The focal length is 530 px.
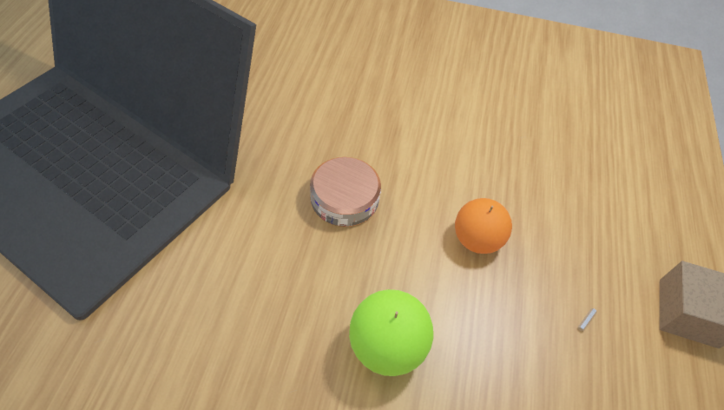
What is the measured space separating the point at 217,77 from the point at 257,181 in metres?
0.14

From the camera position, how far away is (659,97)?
0.80m

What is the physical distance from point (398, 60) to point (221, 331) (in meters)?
0.48

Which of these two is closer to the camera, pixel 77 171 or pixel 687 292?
pixel 687 292

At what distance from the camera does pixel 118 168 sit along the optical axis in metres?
0.65

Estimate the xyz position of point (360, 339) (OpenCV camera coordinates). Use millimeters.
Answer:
(-1, 126, 501)

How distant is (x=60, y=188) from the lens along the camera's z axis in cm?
63.0

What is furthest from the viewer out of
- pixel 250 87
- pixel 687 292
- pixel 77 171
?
pixel 250 87

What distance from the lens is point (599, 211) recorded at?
26.61 inches

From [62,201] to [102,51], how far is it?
0.20 meters

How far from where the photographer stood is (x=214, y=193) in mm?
641

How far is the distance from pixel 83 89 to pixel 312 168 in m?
0.33

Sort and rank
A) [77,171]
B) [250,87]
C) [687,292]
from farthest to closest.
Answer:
[250,87] > [77,171] > [687,292]

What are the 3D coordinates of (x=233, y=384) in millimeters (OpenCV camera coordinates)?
(-127, 178, 528)

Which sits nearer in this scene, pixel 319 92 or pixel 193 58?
pixel 193 58

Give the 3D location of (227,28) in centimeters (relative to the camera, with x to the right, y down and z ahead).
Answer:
(-13.7, -18.0, 54.4)

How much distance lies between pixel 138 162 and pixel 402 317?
1.273 feet

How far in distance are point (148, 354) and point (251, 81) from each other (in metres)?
0.41

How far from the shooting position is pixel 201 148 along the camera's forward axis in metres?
0.65

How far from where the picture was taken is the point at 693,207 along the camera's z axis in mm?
689

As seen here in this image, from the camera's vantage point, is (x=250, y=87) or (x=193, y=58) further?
(x=250, y=87)

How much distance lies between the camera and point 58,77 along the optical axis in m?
0.73

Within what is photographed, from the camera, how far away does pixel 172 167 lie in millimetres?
659
